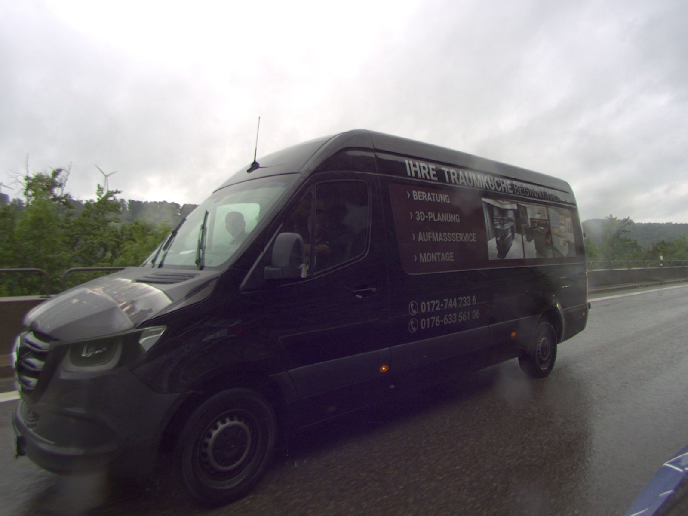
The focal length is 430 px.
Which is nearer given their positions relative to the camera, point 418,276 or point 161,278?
point 161,278

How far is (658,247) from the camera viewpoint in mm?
45793

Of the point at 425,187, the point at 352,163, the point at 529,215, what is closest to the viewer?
the point at 352,163

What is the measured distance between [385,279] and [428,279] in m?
0.52

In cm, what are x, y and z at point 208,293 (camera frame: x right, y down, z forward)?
(-86, 22, 268)

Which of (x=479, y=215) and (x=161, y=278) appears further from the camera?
(x=479, y=215)

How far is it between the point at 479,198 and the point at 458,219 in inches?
20.2

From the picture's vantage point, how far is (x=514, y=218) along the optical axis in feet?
16.4

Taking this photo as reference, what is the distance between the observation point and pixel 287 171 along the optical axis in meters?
3.85

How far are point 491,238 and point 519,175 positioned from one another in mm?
975

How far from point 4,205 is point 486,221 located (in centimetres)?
1125

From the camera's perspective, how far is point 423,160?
3.80 meters

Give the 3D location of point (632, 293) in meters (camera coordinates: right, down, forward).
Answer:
(11.15, 1.30, 16.74)

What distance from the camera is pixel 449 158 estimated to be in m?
4.15

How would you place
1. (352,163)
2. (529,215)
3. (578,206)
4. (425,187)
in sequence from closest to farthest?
(352,163)
(425,187)
(529,215)
(578,206)

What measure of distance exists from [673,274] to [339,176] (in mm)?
29962

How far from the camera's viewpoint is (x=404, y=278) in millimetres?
3563

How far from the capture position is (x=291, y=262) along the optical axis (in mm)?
4400

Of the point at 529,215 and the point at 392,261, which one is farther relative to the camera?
the point at 529,215

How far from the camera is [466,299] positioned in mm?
4188

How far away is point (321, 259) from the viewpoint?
12.1 ft

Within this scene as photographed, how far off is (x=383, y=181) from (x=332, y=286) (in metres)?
1.07

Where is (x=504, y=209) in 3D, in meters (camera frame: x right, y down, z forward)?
(1.83, -0.54, 4.91)
